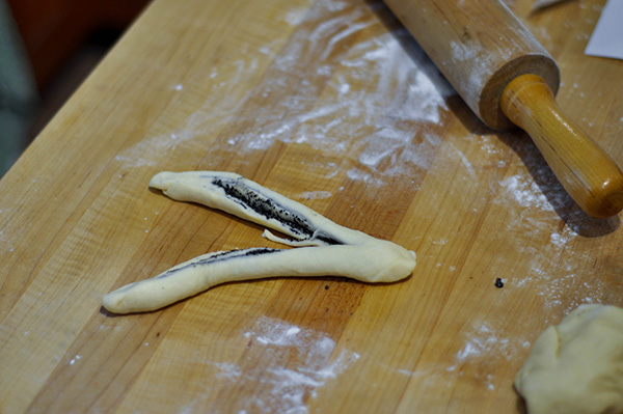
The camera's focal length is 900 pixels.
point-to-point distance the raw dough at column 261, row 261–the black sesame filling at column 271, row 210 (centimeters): 4.1
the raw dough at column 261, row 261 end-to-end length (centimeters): 19.1
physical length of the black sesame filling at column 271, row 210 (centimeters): 9.1
